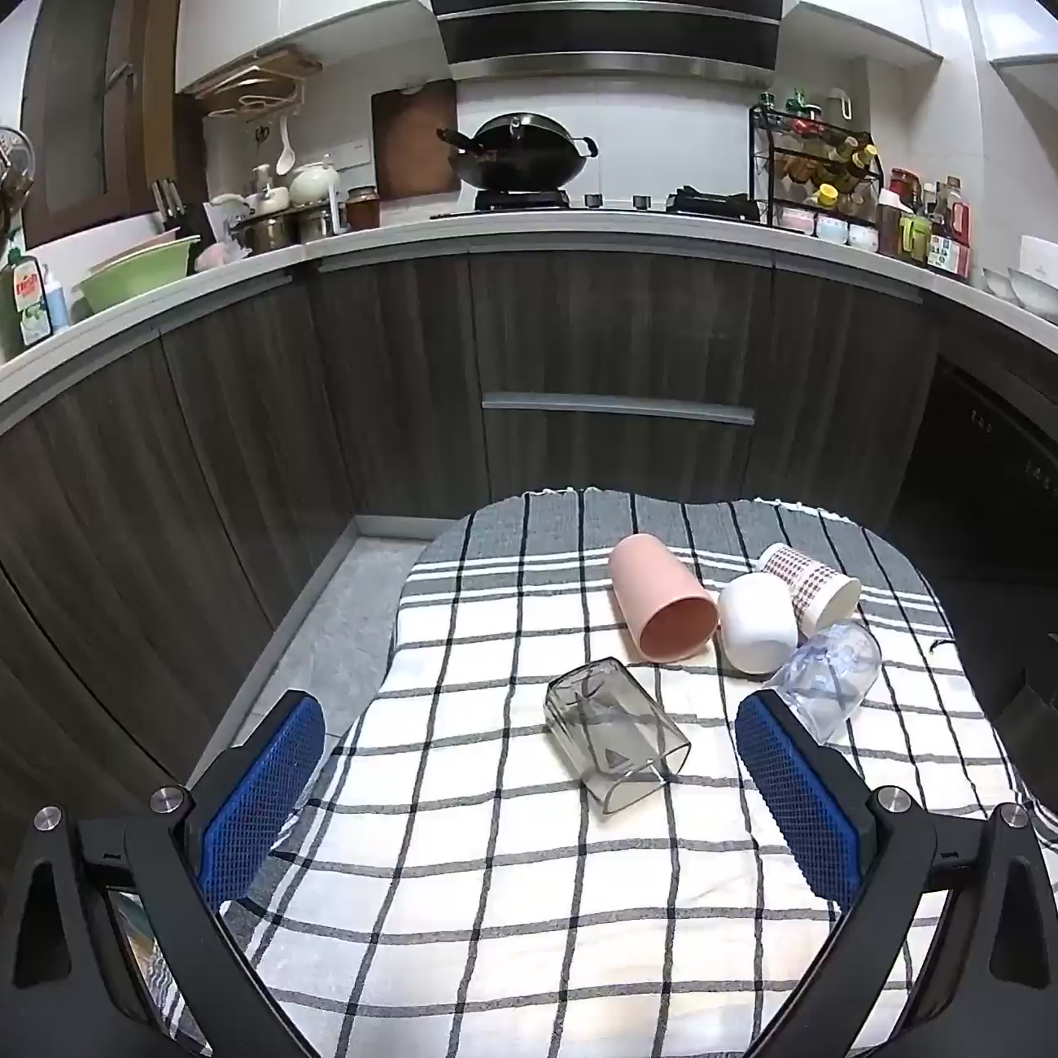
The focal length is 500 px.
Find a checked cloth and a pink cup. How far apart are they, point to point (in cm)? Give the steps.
Checked cloth: pixel (536, 896), depth ≈ 26.1 cm
Pink cup: pixel (662, 599), depth ≈ 37.7 cm
Offset in the image plane ≈ 20.5 cm
Depth offset = 37.7 - 26.1 = 11.6 cm
Total distance = sqrt(offset in the image plane^2 + depth offset^2) = sqrt(20.5^2 + 11.6^2) = 23.6 cm
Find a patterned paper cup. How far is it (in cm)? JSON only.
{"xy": [813, 583], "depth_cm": 39.1}
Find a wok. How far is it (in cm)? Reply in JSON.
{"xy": [528, 155], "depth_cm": 83.6}
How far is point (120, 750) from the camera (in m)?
0.531
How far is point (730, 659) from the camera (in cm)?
38.6
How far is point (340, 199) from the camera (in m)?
1.135
